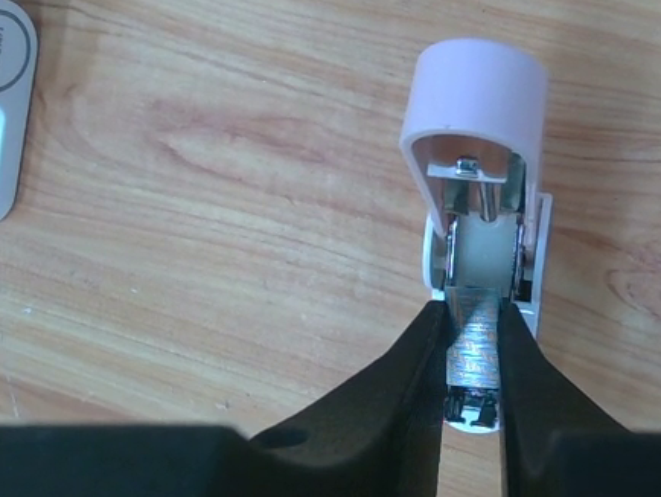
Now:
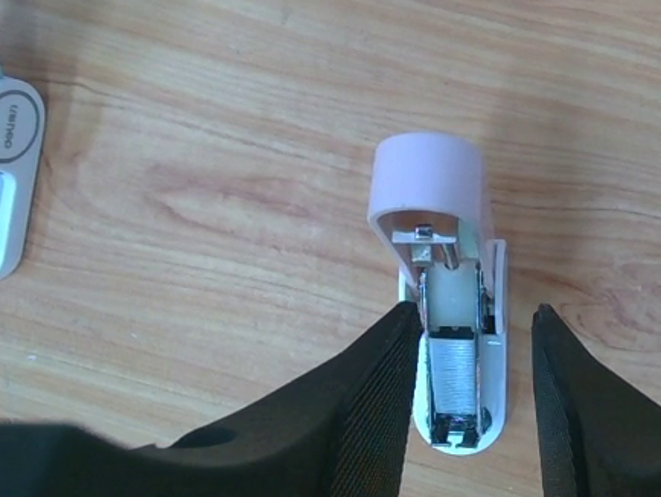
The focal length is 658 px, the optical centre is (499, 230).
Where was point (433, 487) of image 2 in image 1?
[456, 469]
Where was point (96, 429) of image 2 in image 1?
[94, 390]
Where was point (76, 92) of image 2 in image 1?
[71, 17]
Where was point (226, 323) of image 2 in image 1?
[232, 281]
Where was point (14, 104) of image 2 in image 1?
out of view
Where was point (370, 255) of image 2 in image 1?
[392, 208]
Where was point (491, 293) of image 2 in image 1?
[530, 253]
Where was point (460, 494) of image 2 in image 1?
[487, 480]
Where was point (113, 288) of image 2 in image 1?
[111, 238]
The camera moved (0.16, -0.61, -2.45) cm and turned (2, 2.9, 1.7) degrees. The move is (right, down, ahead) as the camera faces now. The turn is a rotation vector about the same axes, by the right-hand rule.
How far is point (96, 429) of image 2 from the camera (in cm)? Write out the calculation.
Match in image 1: (94, 390)
Lens distortion: small
Without the rotation = (94, 390) rotated by (-2, -2.9, -1.7) degrees = (48, 433)
Parallax in x = 48 - 96 = -48 px
Pixels from centre = 48 - 499 = -451 px
Depth = (focal length * move right - pixels from centre * move ahead) / parallax = (658 * 0.16 - (-451) * (-2.45)) / (-48) = (105.28 - 1104.95) / (-48) = -999.67 / (-48) = 20.8 cm
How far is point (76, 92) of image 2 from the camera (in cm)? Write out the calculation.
Match in image 1: (71, 17)
Lens distortion: small
Without the rotation = (71, 17) rotated by (-2, -2.9, -1.7) degrees = (21, 49)
Parallax in x = 21 - 76 = -55 px
Pixels from centre = 21 - 499 = -478 px
Depth = (focal length * move right - pixels from centre * move ahead) / parallax = (658 * 0.16 - (-478) * (-2.45)) / (-55) = (105.28 - 1171.1) / (-55) = -1065.82 / (-55) = 19.4 cm
